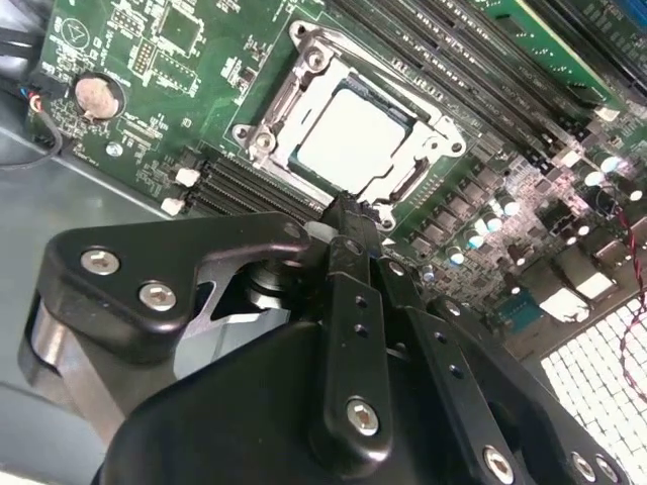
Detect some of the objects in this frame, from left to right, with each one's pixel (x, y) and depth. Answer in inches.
1. green circuit board: [187, 73], 7.4 in
2. green circuit board: [516, 18], 5.9 in
3. red and black wire: [636, 321], 7.8 in

